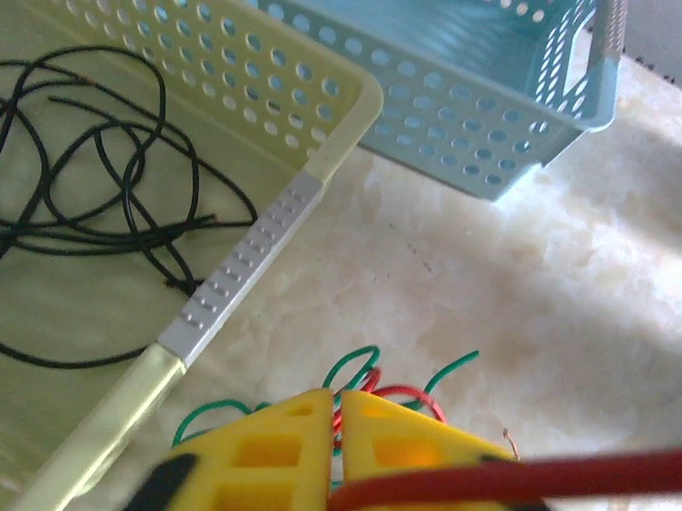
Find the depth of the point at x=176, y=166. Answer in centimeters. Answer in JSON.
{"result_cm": 24.1}

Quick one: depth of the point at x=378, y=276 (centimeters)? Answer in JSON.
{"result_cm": 23.8}

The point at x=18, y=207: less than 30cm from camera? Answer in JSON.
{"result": true}

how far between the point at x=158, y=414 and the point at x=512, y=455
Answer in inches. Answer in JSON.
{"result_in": 6.7}

